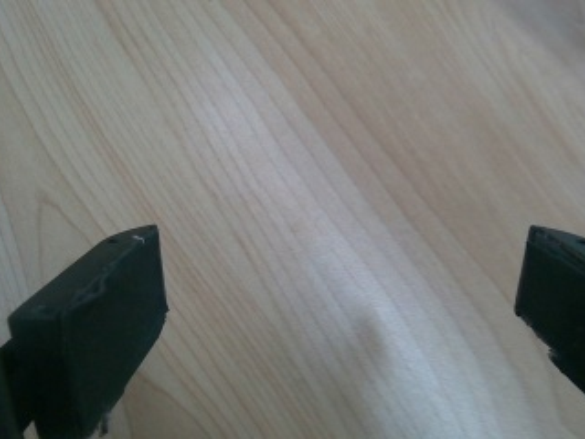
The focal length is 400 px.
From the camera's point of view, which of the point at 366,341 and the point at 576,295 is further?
the point at 366,341

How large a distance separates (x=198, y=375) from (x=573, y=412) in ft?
0.460

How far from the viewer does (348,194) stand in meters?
0.169

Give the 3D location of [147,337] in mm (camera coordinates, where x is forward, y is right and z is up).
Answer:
(85, -31, -25)

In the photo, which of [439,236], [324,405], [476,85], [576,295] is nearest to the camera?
[576,295]

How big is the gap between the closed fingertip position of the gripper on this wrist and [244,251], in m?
0.055

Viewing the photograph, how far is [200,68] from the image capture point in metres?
0.185

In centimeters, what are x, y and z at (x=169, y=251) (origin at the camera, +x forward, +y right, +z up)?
(15.4, -4.7, -1.2)

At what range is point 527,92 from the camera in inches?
7.73

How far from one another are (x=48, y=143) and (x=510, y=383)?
20.7cm

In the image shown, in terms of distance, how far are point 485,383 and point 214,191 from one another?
12.9 cm

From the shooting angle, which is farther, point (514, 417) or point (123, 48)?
point (123, 48)

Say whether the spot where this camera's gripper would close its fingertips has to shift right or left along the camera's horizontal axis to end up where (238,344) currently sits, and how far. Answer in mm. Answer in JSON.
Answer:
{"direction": "left", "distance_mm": 32}

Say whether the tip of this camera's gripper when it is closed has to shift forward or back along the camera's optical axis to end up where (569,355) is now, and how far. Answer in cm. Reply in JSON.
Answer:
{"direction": "back", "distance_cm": 3.6}

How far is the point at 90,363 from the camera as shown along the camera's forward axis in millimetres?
67

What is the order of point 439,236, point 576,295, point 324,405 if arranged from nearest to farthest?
point 576,295, point 324,405, point 439,236

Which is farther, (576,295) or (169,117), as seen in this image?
(169,117)

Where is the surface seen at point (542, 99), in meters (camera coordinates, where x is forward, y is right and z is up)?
(0.196, 0.126, 0.061)

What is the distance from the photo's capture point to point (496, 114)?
0.190 metres

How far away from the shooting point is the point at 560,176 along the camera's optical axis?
181mm

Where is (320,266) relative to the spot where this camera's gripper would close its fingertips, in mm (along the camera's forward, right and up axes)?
(45, -1, -12)

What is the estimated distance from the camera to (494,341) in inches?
6.00

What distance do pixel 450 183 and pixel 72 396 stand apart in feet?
0.522

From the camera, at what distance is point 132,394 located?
0.448ft

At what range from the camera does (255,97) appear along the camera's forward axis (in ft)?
0.596

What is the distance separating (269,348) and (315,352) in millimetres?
17

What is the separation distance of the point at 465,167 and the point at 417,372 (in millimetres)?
92
